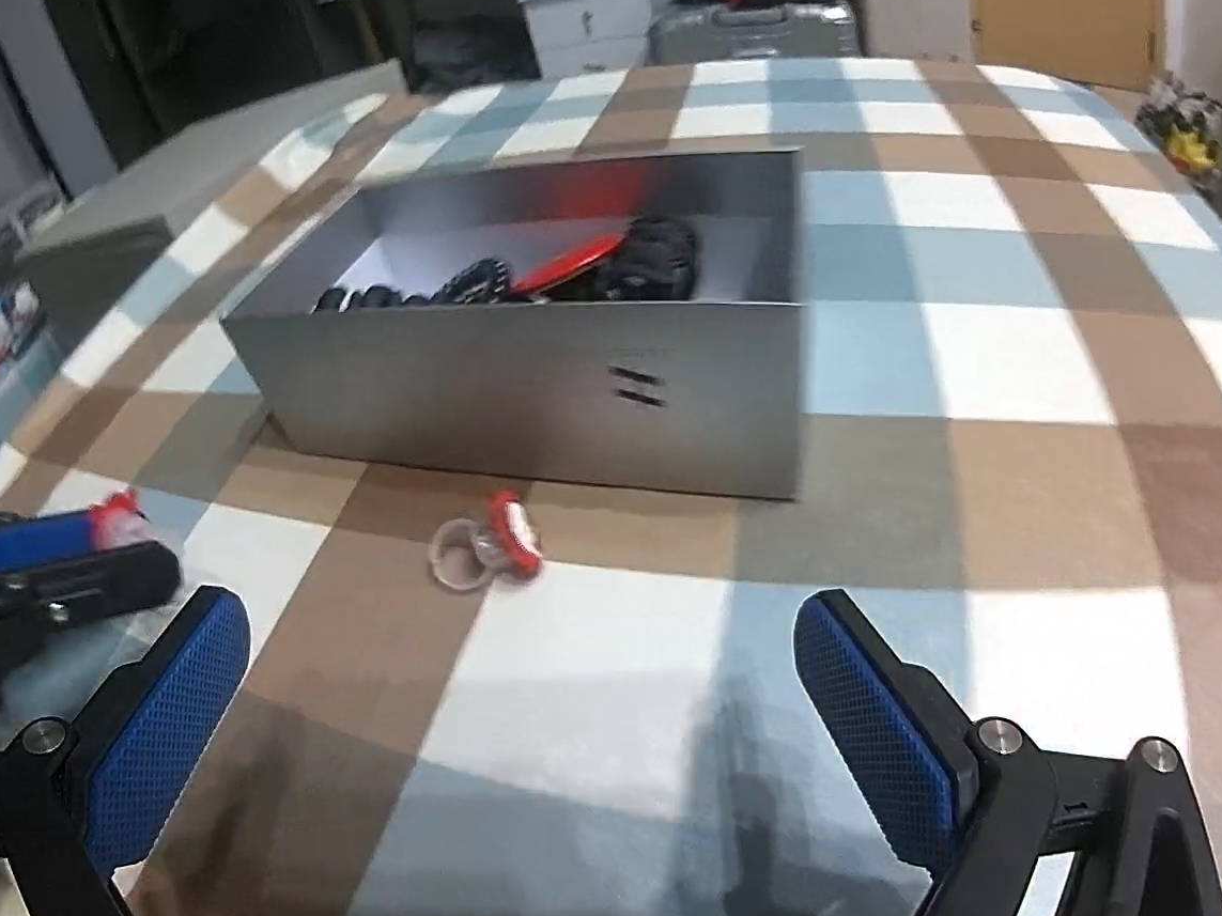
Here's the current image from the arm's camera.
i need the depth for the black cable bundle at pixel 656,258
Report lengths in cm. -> I'd estimate 20.1cm.
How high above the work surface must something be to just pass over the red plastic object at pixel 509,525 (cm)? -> Its top is 2.1cm up.
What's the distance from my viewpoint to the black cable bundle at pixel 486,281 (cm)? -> 24.5cm or so.
